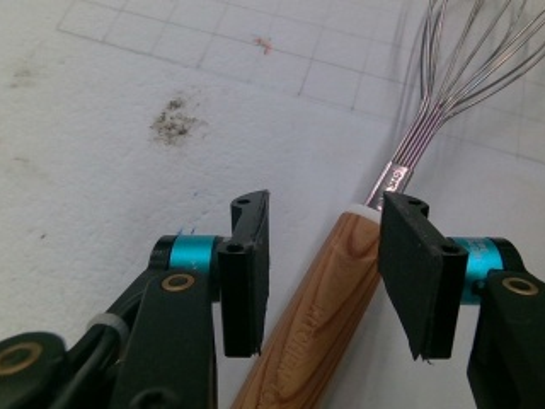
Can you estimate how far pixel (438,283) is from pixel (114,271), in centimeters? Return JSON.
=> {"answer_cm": 11.4}
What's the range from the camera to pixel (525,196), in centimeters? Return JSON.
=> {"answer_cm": 14.4}
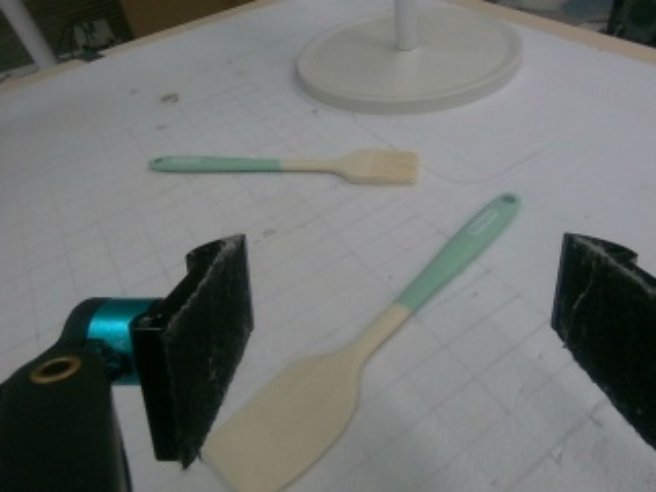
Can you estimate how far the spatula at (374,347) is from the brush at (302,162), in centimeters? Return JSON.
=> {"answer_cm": 15.7}
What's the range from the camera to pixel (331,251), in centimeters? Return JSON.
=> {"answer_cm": 25.6}
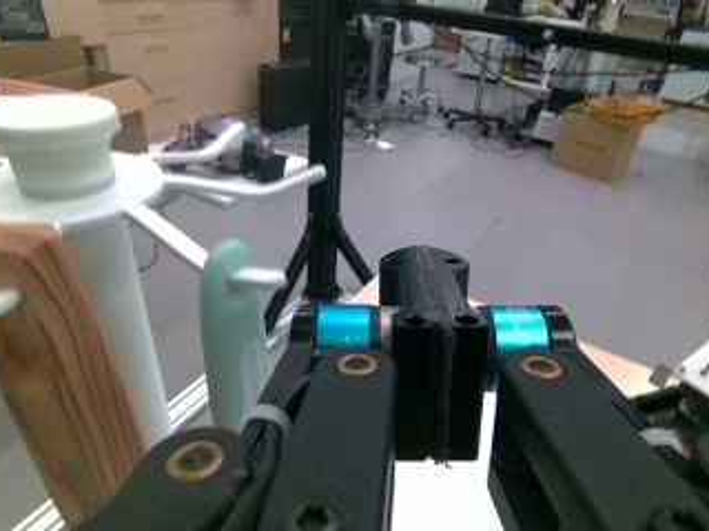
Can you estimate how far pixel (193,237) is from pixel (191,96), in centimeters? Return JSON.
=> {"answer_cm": 119.4}
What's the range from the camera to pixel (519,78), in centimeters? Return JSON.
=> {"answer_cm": 387.1}
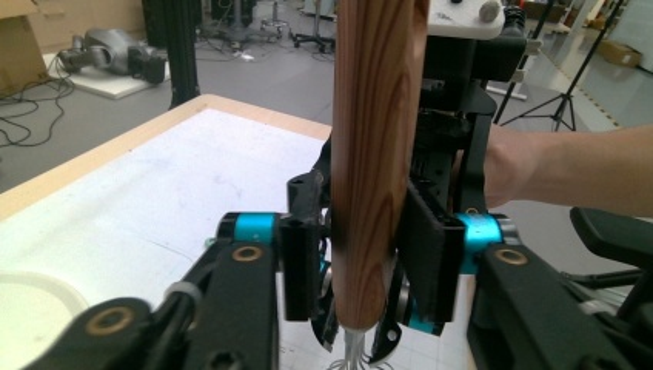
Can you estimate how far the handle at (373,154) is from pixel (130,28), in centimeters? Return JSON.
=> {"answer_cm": 340.0}
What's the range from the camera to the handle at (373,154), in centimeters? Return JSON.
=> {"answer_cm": 7.8}
